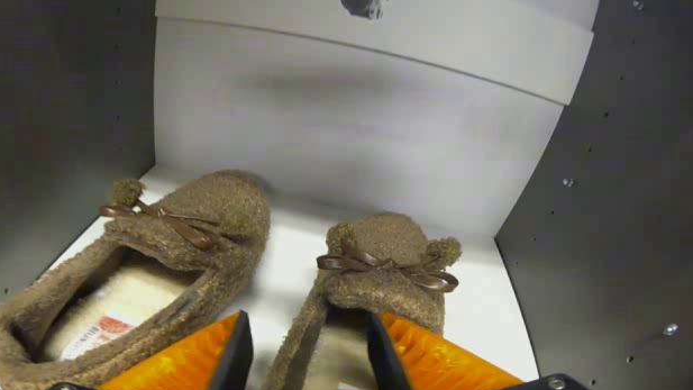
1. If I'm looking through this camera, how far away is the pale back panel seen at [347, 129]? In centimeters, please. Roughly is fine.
31 cm.
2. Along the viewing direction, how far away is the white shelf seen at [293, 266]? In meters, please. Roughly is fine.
0.28 m.
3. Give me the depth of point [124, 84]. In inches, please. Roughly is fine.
10 in.
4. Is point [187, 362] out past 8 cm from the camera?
Yes.
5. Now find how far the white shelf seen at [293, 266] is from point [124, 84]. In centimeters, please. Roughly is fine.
22 cm.
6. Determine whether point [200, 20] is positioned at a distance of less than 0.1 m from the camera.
No.
